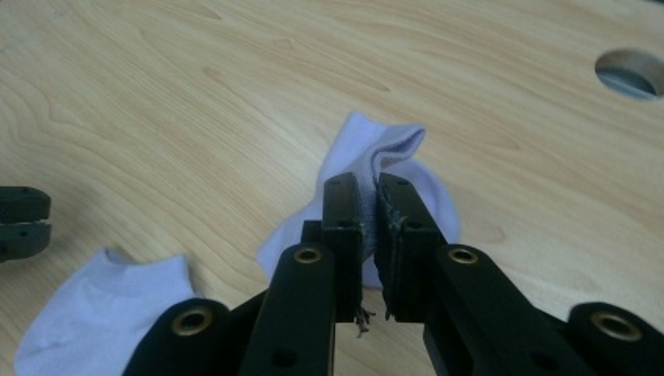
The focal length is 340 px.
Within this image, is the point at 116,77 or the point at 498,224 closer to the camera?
the point at 498,224

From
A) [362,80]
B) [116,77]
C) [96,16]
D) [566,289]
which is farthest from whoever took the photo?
[96,16]

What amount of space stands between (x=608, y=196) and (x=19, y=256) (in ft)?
1.092

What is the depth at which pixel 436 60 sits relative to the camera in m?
0.266

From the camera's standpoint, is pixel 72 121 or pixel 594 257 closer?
pixel 594 257

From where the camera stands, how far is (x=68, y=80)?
28.9cm

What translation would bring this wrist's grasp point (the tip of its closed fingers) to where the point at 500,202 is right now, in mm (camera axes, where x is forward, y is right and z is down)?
(95, 95, 0)

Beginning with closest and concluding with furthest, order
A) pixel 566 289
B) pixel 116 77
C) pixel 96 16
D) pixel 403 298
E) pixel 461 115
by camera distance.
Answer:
pixel 403 298, pixel 566 289, pixel 461 115, pixel 116 77, pixel 96 16

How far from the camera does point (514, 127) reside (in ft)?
0.760

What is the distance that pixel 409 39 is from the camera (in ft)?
0.914

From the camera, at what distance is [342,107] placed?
0.251 m

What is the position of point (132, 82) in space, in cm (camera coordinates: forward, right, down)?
(28.1, -16.5, -8.9)

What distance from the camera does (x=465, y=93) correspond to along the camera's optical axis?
0.249m

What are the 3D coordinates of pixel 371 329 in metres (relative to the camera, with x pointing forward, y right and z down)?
(0.180, 0.022, 0.075)

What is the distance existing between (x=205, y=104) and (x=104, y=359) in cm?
18.0

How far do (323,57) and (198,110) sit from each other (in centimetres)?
10.8

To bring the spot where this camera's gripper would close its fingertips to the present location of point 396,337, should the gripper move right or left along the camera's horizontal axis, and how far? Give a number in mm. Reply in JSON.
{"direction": "right", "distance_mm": 26}

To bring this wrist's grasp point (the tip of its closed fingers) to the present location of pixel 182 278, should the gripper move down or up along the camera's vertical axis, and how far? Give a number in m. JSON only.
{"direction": "down", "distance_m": 0.042}

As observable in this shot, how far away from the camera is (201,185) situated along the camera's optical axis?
9.04 inches

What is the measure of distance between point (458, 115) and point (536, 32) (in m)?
0.111

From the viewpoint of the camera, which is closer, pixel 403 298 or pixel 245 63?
pixel 403 298

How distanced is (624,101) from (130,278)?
1.122 ft

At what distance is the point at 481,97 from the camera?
0.246 m

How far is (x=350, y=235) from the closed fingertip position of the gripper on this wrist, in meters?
0.039

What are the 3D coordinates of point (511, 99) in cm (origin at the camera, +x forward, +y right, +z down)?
(24.3, 13.0, -6.4)

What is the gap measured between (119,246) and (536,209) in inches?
10.20

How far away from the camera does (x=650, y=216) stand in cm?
19.6
